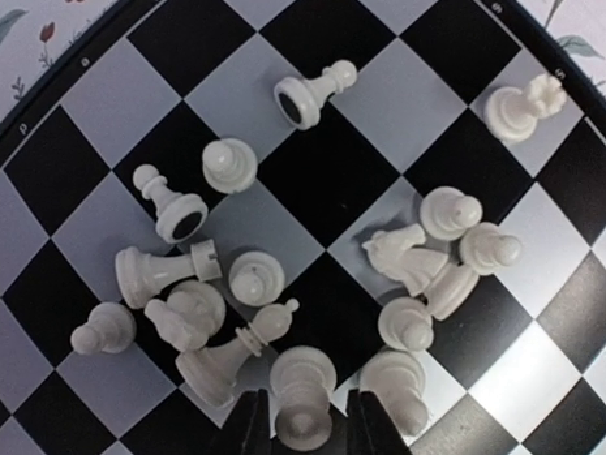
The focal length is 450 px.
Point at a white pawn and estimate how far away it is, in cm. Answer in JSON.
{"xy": [301, 98], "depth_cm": 11.7}
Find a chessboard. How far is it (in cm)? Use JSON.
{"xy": [570, 372], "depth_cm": 12.4}
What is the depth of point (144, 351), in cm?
12.5
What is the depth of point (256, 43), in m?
0.134
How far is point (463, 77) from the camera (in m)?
0.134
